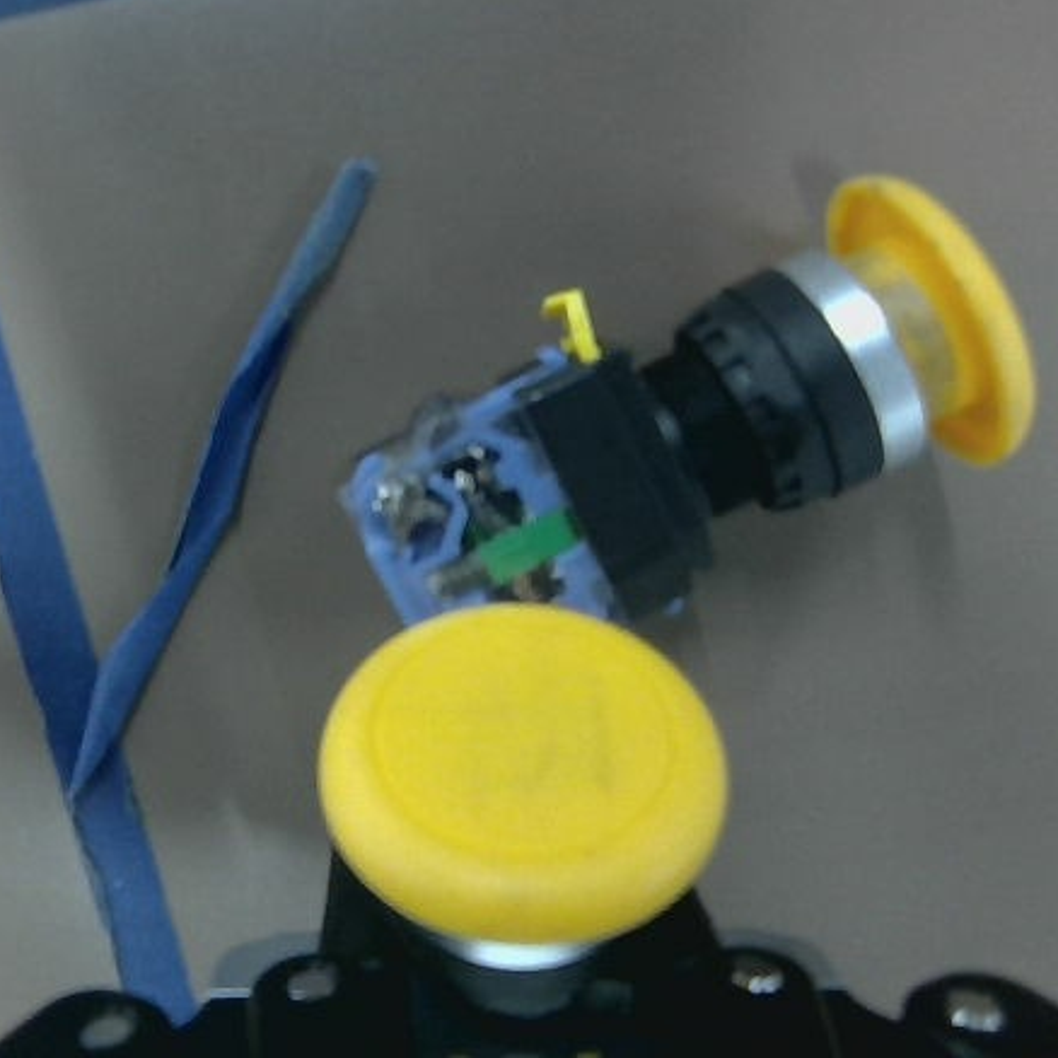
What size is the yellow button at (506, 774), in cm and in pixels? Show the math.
Real size ≈ 4.5 cm
Endpoints: (320, 774), (725, 774)
Size in pixels = 725 - 320 = 405 px
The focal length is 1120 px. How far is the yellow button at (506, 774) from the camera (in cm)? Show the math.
Distance from the camera = focal length · real size / size in pixels = 1120 · 4.5 / 405 = 12.4 cm
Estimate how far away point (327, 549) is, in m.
0.159
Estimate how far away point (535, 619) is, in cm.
13.0
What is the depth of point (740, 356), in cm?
13.0
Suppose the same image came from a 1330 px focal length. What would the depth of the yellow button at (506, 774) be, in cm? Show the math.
Distance from the camera = focal length · real size / size in pixels = 1330 · 4.5 / 405 = 14.8 cm
